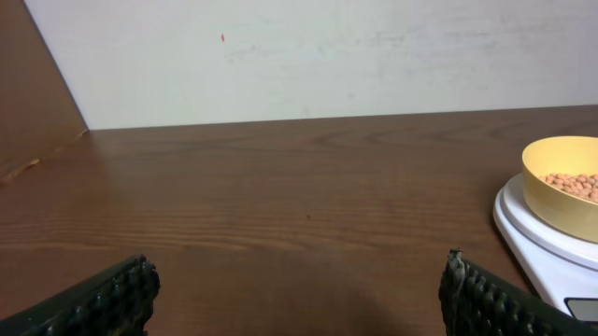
Q: Does aligning the hand with the scale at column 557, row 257 involve moving right? (yes/no)
A: Yes.
Q: After a 30 centimeters push forward along its pointing axis, is the end effector still shy of the scale? (yes/no)
A: No.
Q: Is the yellow bowl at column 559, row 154 beyond where the jaws end up after a 41 centimeters advance along their pointing direction? (yes/no)
A: No.
Q: Where does the yellow bowl sit laterally compared with the fingertips? Reply in plain English.
A: 26.6 centimeters right, more or less.
